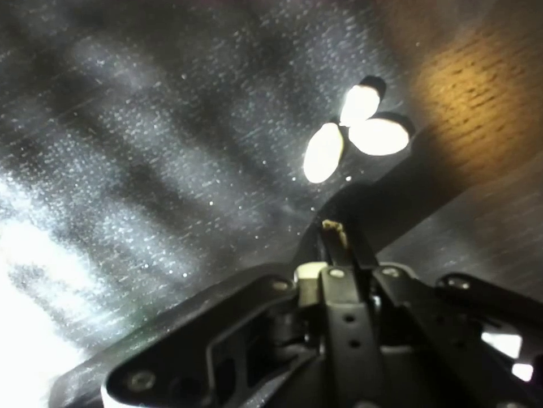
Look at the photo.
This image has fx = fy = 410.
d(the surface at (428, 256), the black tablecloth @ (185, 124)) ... 11.4 centimetres
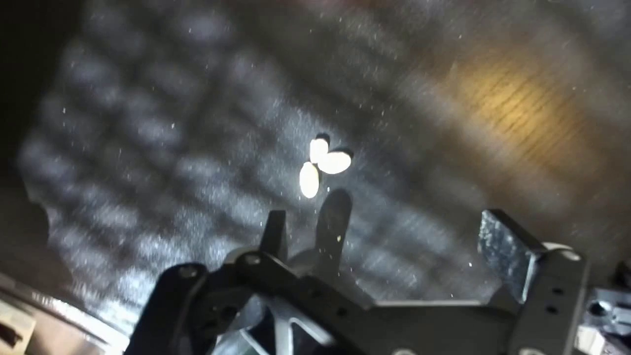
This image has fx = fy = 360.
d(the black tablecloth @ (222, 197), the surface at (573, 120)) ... 24.2 centimetres
